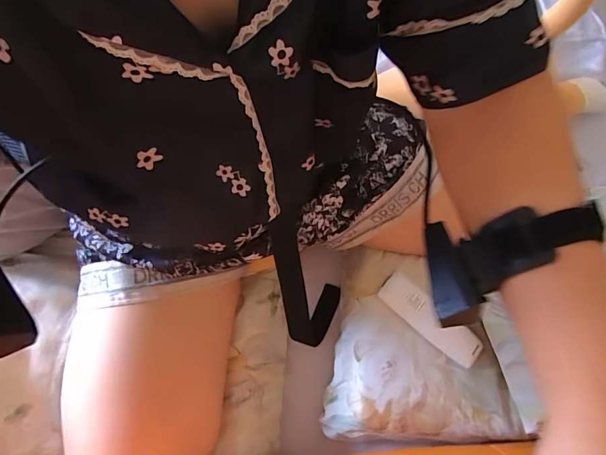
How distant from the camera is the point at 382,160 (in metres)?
0.503

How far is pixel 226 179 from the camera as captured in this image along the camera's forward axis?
12.98 inches

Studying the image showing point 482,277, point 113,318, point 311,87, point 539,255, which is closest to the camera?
point 539,255

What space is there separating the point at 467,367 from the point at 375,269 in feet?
0.586

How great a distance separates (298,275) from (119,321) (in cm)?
20.9

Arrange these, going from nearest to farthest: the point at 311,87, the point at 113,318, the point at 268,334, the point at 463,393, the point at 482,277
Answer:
the point at 482,277 < the point at 311,87 < the point at 113,318 < the point at 463,393 < the point at 268,334

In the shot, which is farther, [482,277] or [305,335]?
[305,335]

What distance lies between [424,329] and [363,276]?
11.2 cm

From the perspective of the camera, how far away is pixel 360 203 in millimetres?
512

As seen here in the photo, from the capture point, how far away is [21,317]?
0.323 m

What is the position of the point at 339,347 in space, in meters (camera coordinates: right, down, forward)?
(0.053, 0.171, 0.560)

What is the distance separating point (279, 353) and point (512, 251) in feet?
1.387

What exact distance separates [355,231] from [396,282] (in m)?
0.096

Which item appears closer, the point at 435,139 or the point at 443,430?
the point at 435,139

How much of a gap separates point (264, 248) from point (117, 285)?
0.557 ft

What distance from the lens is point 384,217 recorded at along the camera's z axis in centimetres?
52.5

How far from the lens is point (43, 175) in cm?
35.1

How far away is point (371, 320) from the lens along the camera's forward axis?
1.785 feet

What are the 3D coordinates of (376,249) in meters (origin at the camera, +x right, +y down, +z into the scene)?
(0.114, 0.034, 0.599)

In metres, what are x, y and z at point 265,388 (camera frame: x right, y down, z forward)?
(-0.051, 0.222, 0.548)

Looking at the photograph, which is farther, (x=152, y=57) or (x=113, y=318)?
(x=113, y=318)

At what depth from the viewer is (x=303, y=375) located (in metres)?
0.603

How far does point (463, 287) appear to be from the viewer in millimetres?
251
